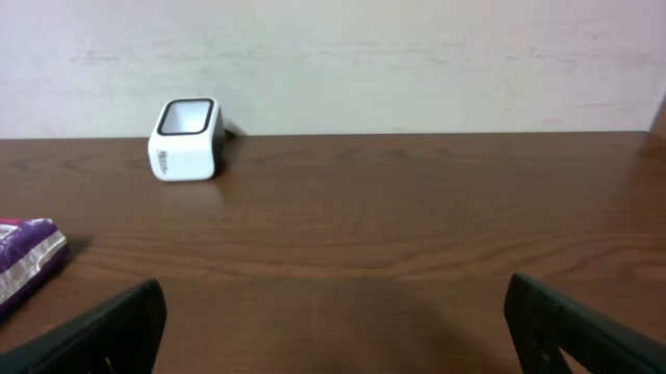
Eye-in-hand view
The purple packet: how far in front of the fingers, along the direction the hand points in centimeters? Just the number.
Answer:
18.4
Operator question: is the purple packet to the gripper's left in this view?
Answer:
yes
